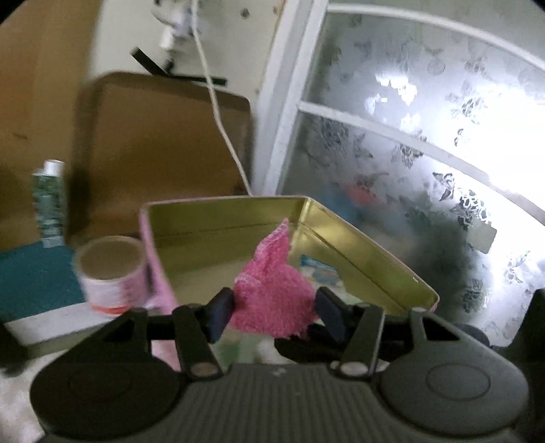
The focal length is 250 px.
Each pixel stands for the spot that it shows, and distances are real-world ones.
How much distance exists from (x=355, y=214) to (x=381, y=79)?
0.973ft

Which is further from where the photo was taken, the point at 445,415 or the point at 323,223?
the point at 323,223

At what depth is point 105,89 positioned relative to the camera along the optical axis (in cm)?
28.4

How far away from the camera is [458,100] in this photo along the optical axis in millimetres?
325

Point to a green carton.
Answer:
[49,201]

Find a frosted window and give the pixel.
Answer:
(426, 153)

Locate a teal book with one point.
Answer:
[31, 276]

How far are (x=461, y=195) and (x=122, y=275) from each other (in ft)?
1.69

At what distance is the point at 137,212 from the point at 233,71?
361 millimetres

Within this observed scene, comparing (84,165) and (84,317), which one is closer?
(84,317)

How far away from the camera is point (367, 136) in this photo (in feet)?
1.53

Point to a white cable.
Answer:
[218,112]

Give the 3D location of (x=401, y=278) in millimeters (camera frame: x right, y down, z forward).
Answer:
(175, 71, 332)

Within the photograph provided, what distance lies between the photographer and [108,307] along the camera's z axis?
0.670ft

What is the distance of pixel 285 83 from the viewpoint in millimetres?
535

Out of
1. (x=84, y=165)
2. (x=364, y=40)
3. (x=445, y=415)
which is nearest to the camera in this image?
(x=445, y=415)

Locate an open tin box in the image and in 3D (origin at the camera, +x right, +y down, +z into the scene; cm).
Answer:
[341,235], at (10.3, 1.0, 42.0)

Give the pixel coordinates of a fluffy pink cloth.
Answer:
[273,293]

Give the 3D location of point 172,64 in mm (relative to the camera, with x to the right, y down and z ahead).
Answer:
(-200, -304, 359)

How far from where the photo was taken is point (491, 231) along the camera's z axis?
13.28 inches

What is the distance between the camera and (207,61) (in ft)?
1.36

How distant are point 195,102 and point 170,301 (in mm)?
378

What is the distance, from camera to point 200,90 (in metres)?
0.41
